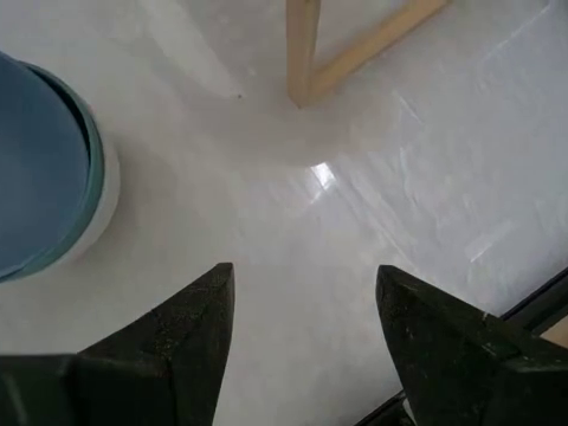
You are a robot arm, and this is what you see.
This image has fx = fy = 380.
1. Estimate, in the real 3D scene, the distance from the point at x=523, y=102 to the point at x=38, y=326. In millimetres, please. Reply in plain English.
I'd say 436 mm.
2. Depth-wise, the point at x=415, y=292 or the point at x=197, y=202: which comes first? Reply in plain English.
The point at x=415, y=292 is in front.
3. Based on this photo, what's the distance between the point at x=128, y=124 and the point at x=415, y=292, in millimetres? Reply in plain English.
About 305 mm, straight-line.
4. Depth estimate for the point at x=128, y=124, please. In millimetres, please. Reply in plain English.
About 326 mm.
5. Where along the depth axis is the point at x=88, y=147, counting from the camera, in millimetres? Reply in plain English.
It's 221 mm away.
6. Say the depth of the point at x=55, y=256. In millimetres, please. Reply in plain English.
That's 214 mm.
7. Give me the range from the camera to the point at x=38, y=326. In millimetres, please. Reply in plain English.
Maybe 302 mm.
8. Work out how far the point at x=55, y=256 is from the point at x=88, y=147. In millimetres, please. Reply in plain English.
66 mm
